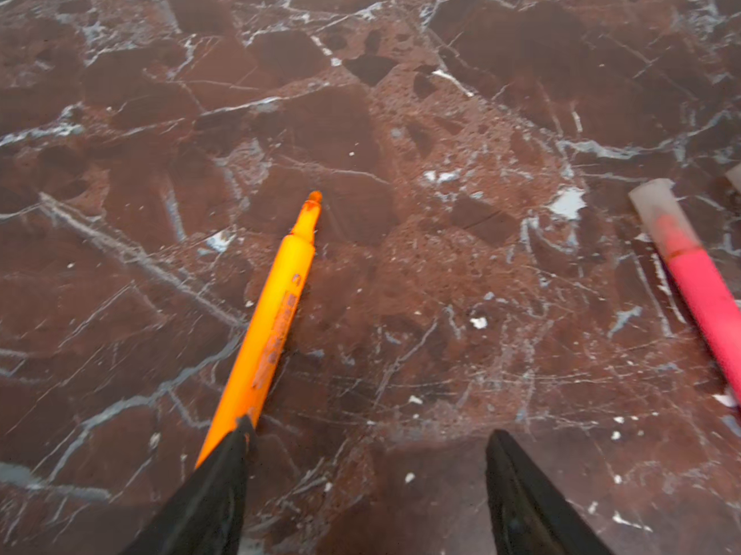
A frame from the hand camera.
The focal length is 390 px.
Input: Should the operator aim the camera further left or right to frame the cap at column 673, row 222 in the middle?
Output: Right
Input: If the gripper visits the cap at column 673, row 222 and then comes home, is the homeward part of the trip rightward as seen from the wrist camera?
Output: No
